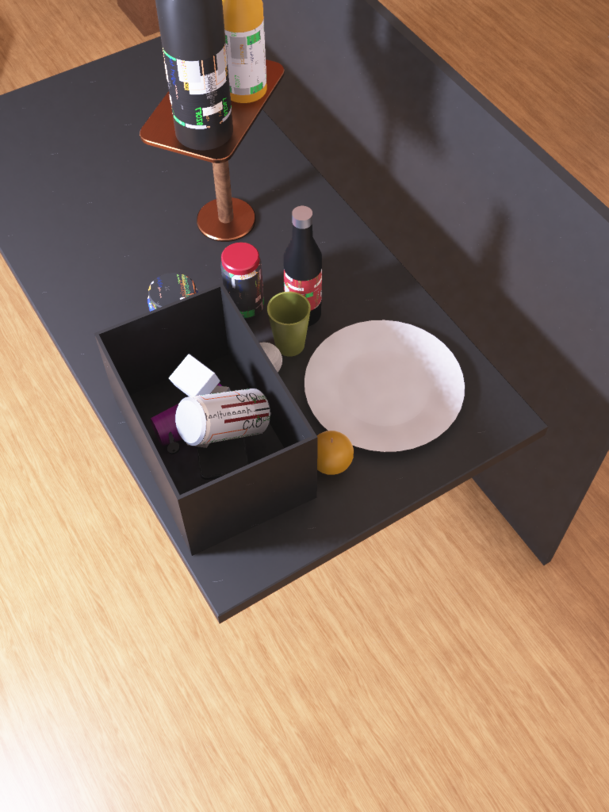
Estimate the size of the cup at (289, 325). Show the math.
True size: about 10.4 cm
Endpoints: (289, 292), (289, 356)
Size in pixels = 356 - 292 = 64 px
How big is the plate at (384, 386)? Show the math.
True size: about 24.9 cm
Endpoints: (304, 386), (464, 386)
Size in pixels = 464 - 304 = 160 px
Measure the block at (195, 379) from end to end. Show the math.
True size: about 5.7 cm
Endpoints: (179, 366), (210, 392)
Size in pixels = sqrt((210 - 179)^2 + (392 - 366)^2) = 40 px
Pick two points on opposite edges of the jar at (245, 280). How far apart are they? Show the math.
True size: about 6.2 cm
Endpoints: (223, 282), (262, 279)
Size in pixels = sqrt((262 - 223)^2 + (282 - 279)^2) = 39 px
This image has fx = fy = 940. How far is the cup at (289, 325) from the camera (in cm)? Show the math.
Depth = focal length * true size / size in pixels = 940 * 10.4 / 64 = 152.8 cm
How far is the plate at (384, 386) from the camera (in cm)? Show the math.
Depth = focal length * true size / size in pixels = 940 * 24.9 / 160 = 146.3 cm
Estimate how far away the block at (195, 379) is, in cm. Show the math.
Depth = focal length * true size / size in pixels = 940 * 5.7 / 40 = 133.9 cm
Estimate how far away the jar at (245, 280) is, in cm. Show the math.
Depth = focal length * true size / size in pixels = 940 * 6.2 / 39 = 149.4 cm
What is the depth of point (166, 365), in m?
1.46
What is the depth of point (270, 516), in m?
1.35
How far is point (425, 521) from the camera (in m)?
2.15
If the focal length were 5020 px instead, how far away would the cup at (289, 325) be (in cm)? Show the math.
Depth = focal length * true size / size in pixels = 5020 * 10.4 / 64 = 815.8 cm
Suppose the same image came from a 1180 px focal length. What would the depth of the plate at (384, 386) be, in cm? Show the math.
Depth = focal length * true size / size in pixels = 1180 * 24.9 / 160 = 183.6 cm
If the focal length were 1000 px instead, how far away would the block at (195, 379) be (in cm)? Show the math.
Depth = focal length * true size / size in pixels = 1000 * 5.7 / 40 = 142.5 cm
